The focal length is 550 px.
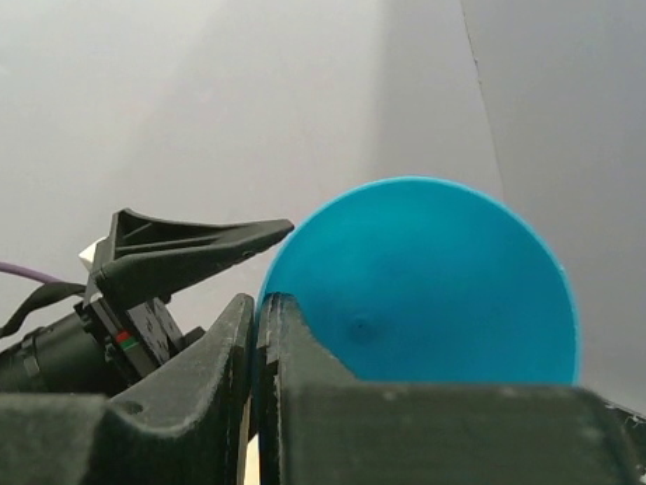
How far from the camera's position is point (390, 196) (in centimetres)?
14.9

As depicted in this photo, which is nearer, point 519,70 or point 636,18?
point 636,18

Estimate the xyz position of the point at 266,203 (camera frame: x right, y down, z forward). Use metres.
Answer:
(-0.073, -0.049, 0.707)

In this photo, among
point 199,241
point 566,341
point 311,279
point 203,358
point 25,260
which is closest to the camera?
point 203,358

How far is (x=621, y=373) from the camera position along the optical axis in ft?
2.65

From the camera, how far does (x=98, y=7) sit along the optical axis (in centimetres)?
59.6

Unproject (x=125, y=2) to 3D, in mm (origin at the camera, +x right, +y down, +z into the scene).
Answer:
(-224, -272, 607)

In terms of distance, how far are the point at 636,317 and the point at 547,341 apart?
71.2 centimetres

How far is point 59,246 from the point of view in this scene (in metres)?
0.61

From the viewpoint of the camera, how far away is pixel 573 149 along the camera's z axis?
74.3cm

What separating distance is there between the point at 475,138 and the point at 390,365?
715mm

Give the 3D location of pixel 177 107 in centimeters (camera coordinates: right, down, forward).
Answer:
(-17.3, -16.1, 64.5)

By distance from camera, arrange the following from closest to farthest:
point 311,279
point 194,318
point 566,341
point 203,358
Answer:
point 203,358, point 566,341, point 311,279, point 194,318

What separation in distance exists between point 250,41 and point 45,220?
12.72 inches

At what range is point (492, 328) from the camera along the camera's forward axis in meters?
0.16

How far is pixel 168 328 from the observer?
0.29 m

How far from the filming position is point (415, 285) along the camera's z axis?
16.8 centimetres

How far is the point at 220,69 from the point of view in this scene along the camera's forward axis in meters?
0.66

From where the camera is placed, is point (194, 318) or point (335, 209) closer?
point (335, 209)

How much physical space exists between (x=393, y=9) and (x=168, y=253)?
63.7 cm

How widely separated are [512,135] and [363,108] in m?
0.23

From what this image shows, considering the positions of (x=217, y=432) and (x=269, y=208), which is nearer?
(x=217, y=432)

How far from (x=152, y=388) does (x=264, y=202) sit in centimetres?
63.3
